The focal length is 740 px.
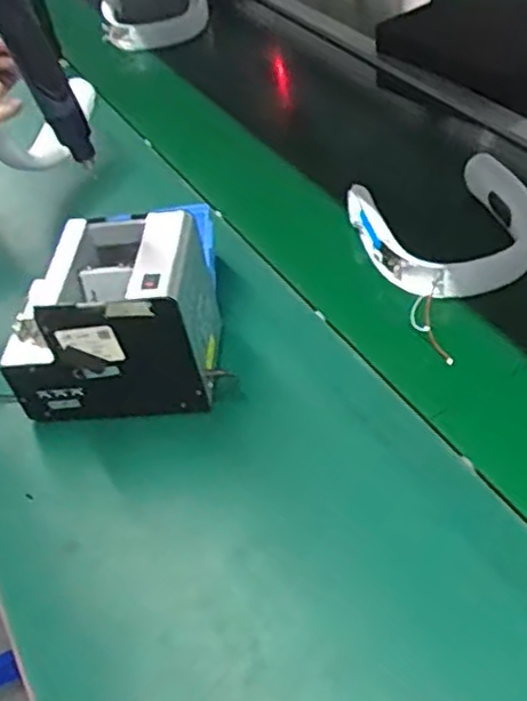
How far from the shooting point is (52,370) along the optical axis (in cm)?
67.8

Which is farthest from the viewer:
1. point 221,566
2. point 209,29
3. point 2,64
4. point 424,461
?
point 209,29

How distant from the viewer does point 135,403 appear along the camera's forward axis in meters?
0.701

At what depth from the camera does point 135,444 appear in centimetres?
69.7

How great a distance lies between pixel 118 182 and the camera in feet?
3.692

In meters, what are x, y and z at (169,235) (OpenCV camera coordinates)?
(-0.083, -0.101, 0.669)

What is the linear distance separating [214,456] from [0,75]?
534mm

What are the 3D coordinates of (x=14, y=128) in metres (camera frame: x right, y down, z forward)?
(-0.304, -0.271, 0.947)

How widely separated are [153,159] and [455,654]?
2.869ft

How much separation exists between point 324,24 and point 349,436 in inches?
45.36

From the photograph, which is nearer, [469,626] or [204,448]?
[469,626]

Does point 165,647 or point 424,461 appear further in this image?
point 424,461

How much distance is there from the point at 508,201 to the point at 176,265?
432 millimetres

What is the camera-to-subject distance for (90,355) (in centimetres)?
66.0

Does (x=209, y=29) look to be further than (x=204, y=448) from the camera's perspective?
Yes

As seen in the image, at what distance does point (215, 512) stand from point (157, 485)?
0.060 m

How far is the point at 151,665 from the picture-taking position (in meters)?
0.535

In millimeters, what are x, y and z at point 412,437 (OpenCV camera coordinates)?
(139, 82, 678)

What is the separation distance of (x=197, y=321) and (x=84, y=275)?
107mm

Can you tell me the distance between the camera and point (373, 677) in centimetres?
51.5

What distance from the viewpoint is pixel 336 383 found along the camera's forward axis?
72.7 centimetres

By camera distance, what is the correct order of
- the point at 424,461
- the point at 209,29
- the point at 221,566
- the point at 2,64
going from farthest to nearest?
1. the point at 209,29
2. the point at 2,64
3. the point at 424,461
4. the point at 221,566

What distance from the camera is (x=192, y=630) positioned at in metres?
0.550
